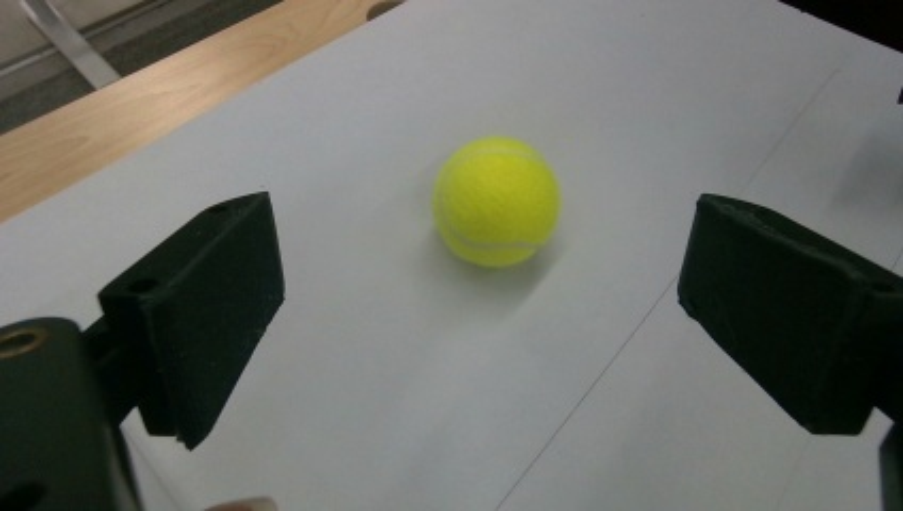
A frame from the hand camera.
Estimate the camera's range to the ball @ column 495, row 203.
0.215 metres
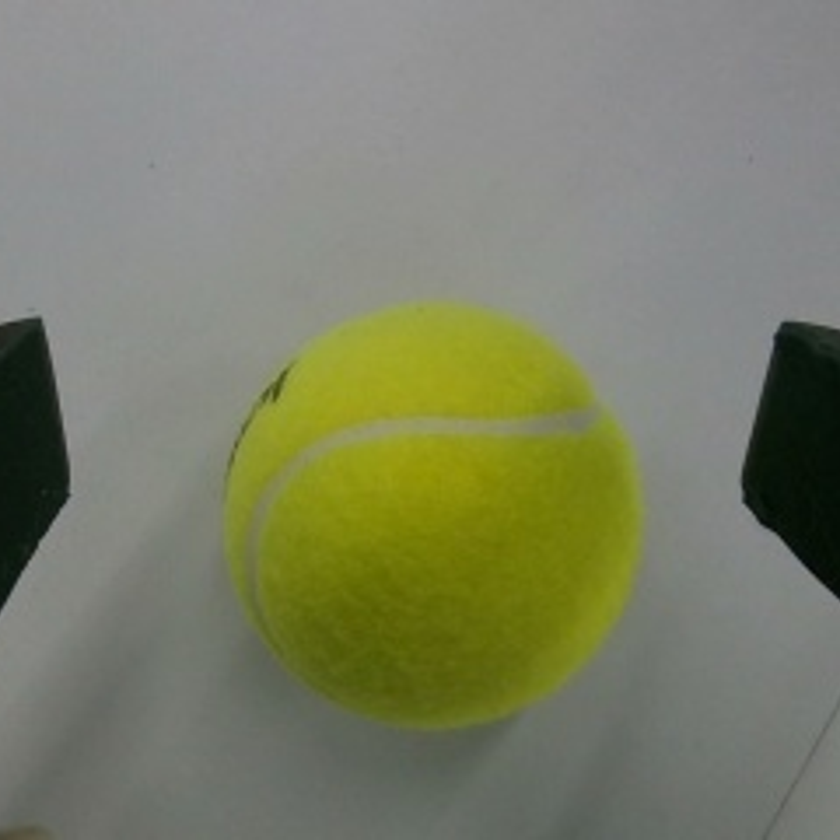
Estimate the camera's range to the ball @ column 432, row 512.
0.094 metres
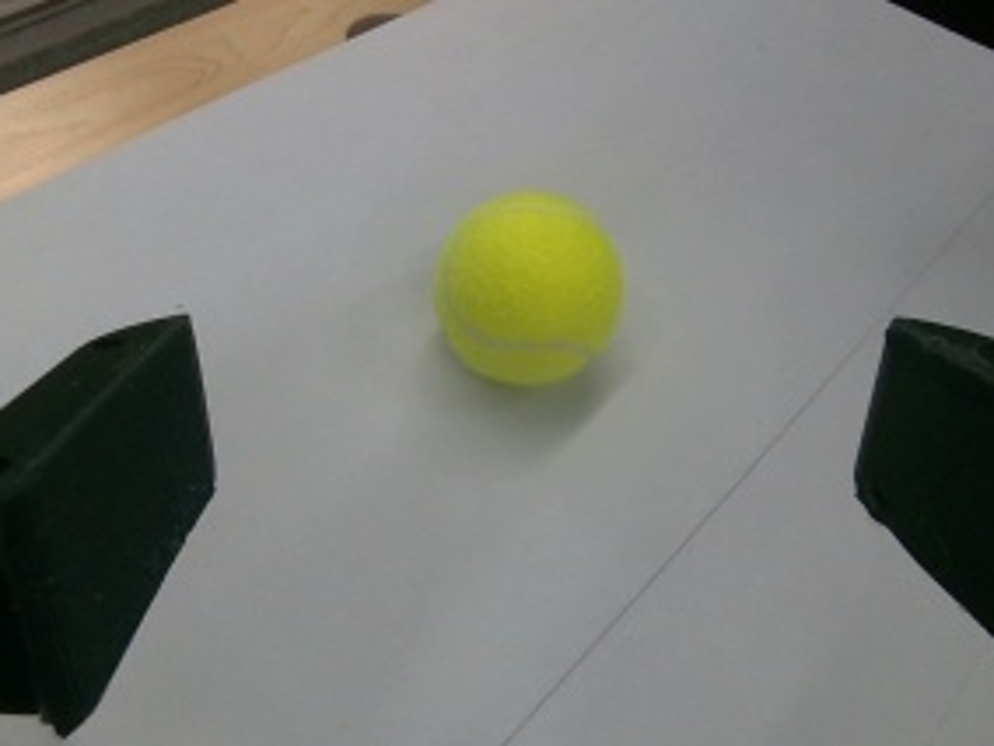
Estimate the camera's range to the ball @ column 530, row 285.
0.242 metres
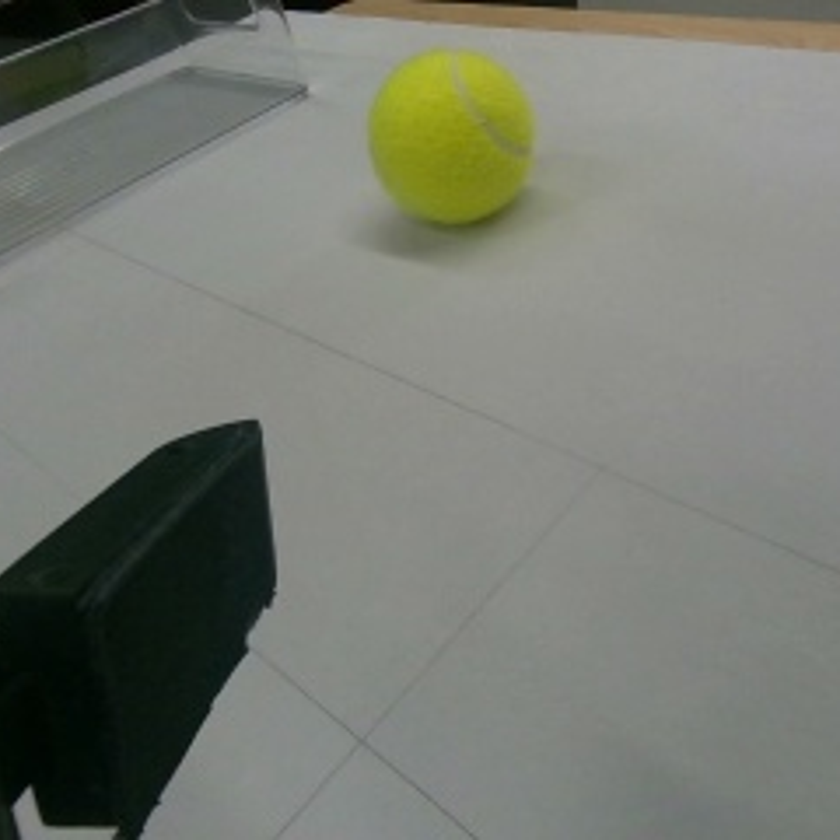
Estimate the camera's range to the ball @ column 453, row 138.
0.283 metres
